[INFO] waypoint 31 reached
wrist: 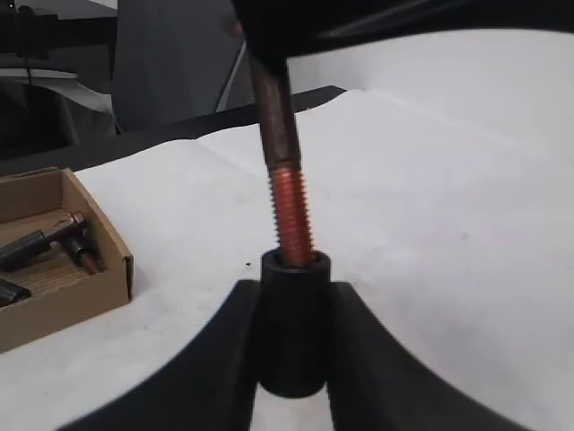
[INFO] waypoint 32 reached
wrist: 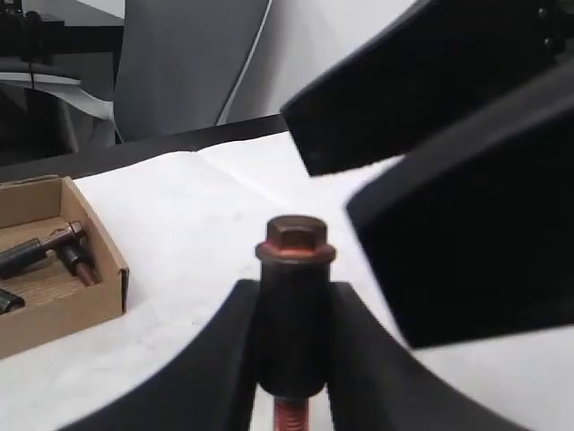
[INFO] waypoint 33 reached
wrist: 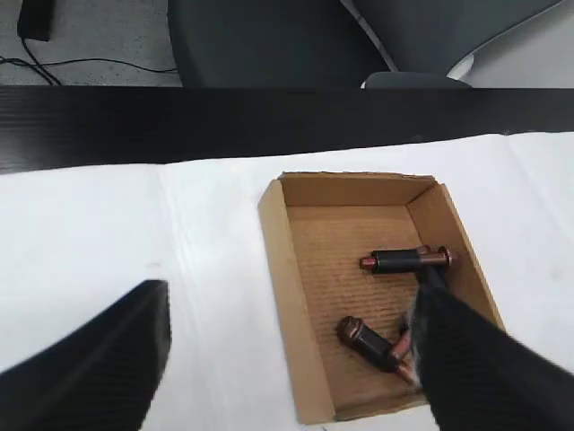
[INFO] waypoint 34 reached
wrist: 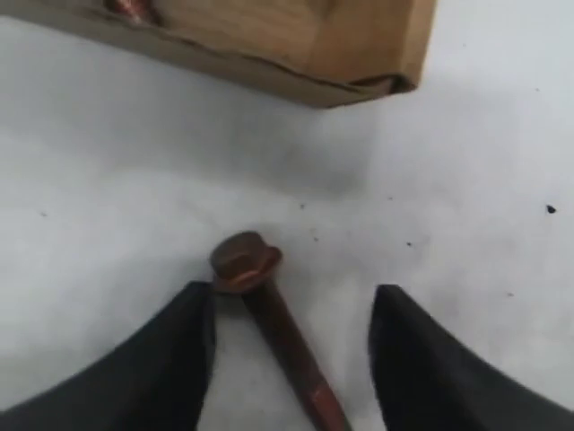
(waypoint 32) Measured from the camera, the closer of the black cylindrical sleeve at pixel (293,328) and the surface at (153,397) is the surface at (153,397).
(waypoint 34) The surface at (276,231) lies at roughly 12.7 cm from the camera.
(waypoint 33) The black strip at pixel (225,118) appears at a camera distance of 36.8 cm.
